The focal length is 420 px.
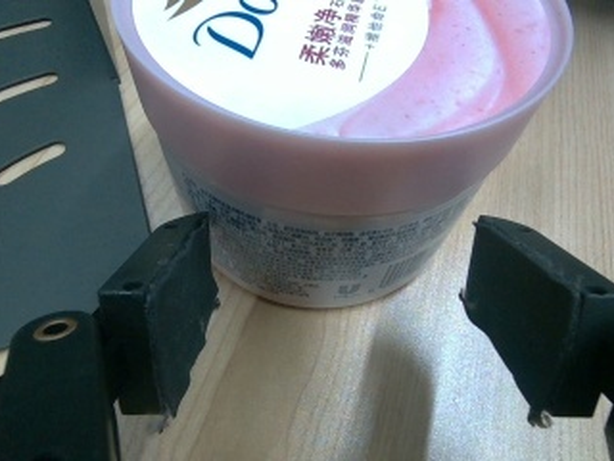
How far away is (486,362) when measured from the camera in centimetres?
12.1

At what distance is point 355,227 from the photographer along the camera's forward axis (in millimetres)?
92

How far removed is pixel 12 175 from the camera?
0.472 feet

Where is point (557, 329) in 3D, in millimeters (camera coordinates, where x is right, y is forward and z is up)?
(41, 69, -16)

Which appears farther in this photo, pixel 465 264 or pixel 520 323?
pixel 465 264

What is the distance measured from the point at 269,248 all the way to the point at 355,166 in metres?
0.033

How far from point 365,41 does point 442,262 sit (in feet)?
0.245

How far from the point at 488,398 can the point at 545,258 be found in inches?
2.28

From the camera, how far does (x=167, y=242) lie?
0.080 metres

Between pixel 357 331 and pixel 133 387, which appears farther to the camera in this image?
pixel 357 331

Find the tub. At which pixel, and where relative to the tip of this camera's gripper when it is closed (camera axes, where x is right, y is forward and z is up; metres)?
[338, 125], offset (-0.002, -0.031, 0.028)

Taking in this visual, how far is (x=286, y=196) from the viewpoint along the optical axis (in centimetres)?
8.4

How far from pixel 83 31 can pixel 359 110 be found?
16.5 cm

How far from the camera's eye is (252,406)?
11.0 cm

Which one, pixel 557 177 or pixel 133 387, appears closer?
pixel 133 387

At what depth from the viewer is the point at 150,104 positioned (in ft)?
0.251

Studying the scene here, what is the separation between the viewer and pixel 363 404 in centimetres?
11.2

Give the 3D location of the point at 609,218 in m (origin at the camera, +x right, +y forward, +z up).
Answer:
(0.110, 0.152, 0.005)
